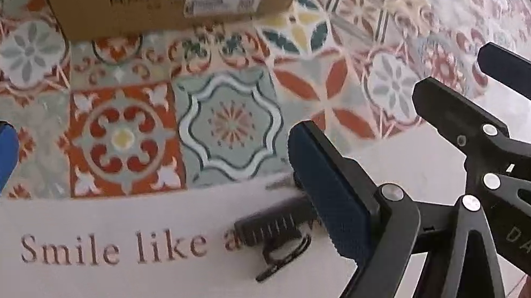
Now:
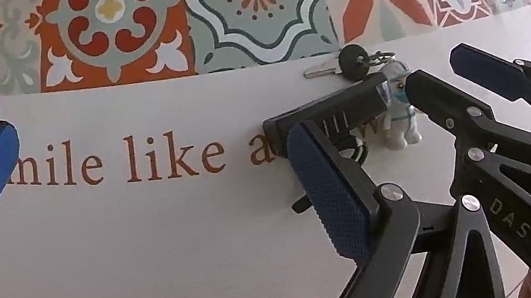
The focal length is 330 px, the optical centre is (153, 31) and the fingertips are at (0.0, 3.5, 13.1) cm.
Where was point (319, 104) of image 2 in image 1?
[275, 207]
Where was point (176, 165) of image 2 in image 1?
[171, 251]
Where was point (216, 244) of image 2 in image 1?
out of view
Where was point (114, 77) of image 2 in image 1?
[127, 190]
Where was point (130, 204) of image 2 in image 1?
[137, 279]
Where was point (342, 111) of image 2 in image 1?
[289, 214]
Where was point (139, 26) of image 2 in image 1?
[145, 154]
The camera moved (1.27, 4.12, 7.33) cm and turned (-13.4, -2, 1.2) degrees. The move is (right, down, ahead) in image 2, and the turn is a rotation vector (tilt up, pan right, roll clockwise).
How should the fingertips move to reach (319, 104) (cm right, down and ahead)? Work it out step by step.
Match in image 1: (275, 207)
Lens distortion: too large to triangulate
Estimated depth ≈ 14.7 cm
Right of the camera ≈ 8.3 cm
Down from the camera ≈ 3.7 cm
Offset = (right, down, depth) - fingertips = (8.3, 3.7, 14.7) - (0.0, 3.5, 13.1) = (8.3, 0.2, 1.6) cm
Is that point where the fingertips would close? no
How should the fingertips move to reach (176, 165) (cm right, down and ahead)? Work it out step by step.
Match in image 1: (171, 251)
Lens distortion: too large to triangulate
Estimated depth ≈ 16.7 cm
Right of the camera ≈ 1.2 cm
Down from the camera ≈ 7.2 cm
Offset = (right, down, depth) - fingertips = (1.2, 7.2, 16.7) - (0.0, 3.5, 13.1) = (1.2, 3.7, 3.6) cm
Is that point where the fingertips would close? no
